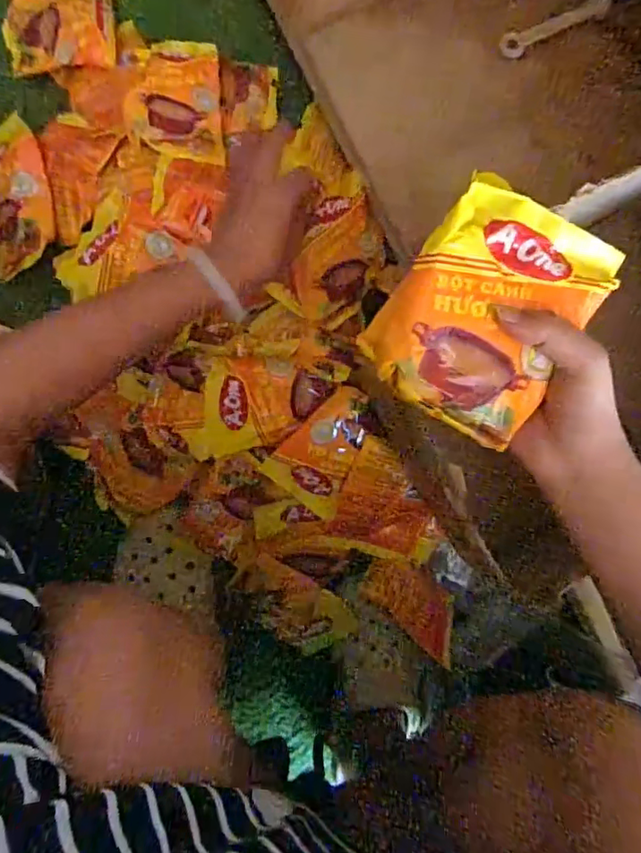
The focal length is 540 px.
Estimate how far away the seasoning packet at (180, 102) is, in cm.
52.8
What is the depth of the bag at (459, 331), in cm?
30.2
